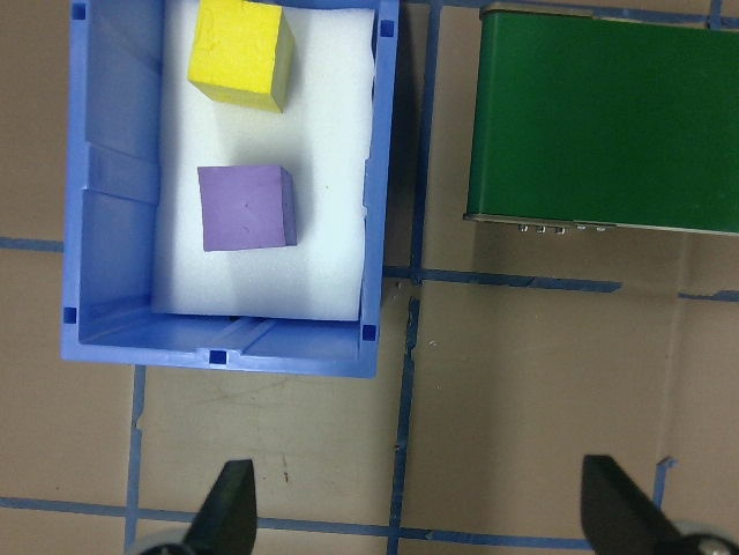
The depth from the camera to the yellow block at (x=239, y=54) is 36.7cm.
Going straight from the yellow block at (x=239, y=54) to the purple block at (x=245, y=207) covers 10.4cm.
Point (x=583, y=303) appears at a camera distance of 47.0cm.
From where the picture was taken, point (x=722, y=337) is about 47.1cm away.
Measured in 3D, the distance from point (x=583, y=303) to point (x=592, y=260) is 3.8cm.
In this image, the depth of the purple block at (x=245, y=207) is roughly 37.3cm.
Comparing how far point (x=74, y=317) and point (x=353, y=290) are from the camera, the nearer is point (x=74, y=317).
